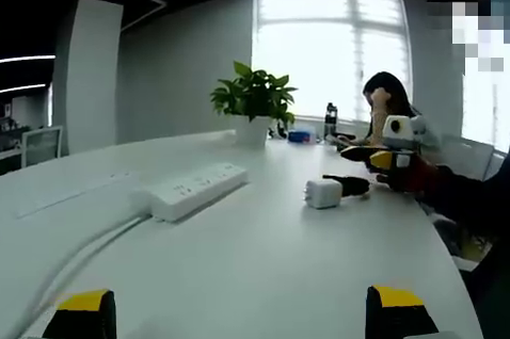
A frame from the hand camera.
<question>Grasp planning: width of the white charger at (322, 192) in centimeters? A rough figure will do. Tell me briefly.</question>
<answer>I'd estimate 4 centimetres.</answer>
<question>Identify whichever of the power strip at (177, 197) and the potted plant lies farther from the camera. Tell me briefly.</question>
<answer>The potted plant is further away.</answer>
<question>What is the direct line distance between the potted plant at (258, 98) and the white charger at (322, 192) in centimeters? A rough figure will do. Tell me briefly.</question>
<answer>66 centimetres</answer>
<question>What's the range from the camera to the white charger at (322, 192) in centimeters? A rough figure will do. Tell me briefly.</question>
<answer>I'd say 31 centimetres.</answer>
